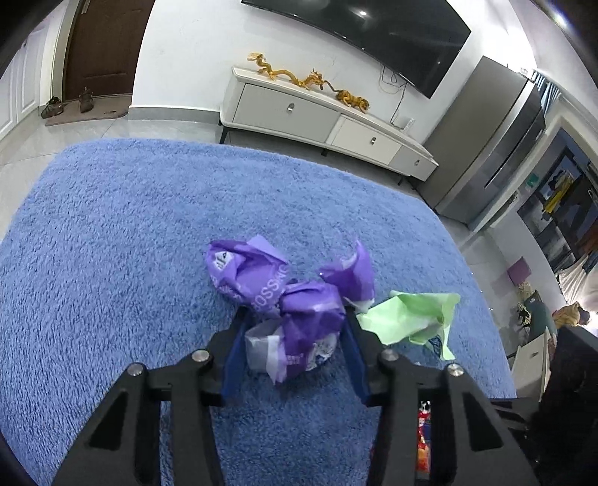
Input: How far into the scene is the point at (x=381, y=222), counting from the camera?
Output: About 25.8 centimeters
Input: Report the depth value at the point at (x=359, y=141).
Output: About 135.6 centimeters
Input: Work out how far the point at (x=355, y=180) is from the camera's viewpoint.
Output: About 29.8 centimeters
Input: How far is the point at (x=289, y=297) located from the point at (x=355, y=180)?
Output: About 24.7 centimeters
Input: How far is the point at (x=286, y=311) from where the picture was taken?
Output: About 9.8 centimeters
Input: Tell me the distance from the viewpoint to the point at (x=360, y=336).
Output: About 9.0 centimeters
